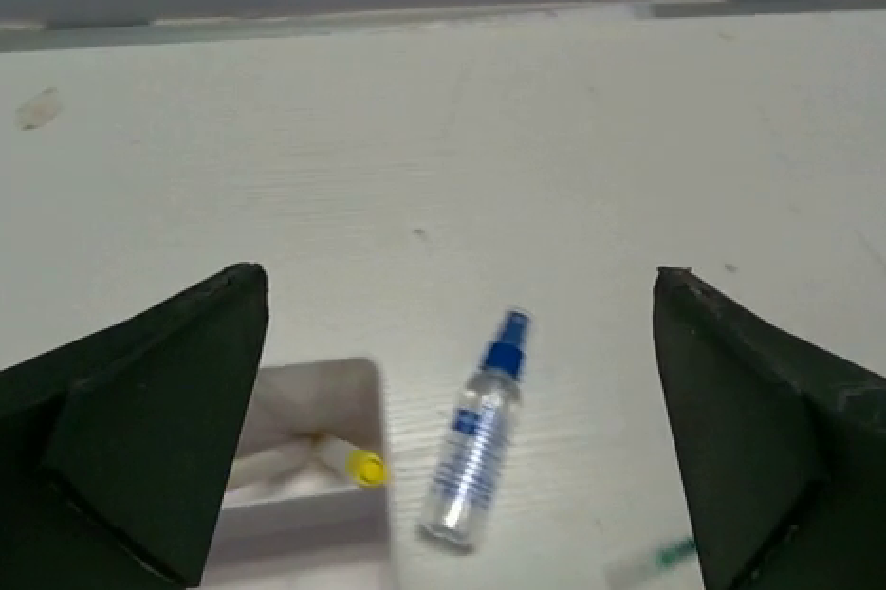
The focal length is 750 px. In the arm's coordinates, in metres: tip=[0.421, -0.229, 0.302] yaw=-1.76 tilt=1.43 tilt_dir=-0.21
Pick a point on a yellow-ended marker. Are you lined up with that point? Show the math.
Yellow-ended marker: at (359, 465)
Spot straight below the gripper: (393, 508)
Error right in the picture ≈ -0.019 m
Error up in the picture ≈ -0.002 m
Picture right, in the arm's axes = (cos(yaw), sin(yaw)) = (cos(-1.76), sin(-1.76)) = (-0.188, -0.982)
Picture up, in the arm's axes = (-sin(yaw), cos(yaw)) = (0.982, -0.188)
Move = error right · picture right + error up · picture up = -0.019 · (-0.188, -0.982) + (-0.002) · (0.982, -0.188) = (0.002, 0.019) m
Target = tip + move = (0.421, -0.229) + (0.002, 0.019) = (0.423, -0.210) m
Distance to move = √(0.002² + 0.019²) = 0.019 m
Lined up (within 0.02 m)? 0.019 < 0.02, so yes
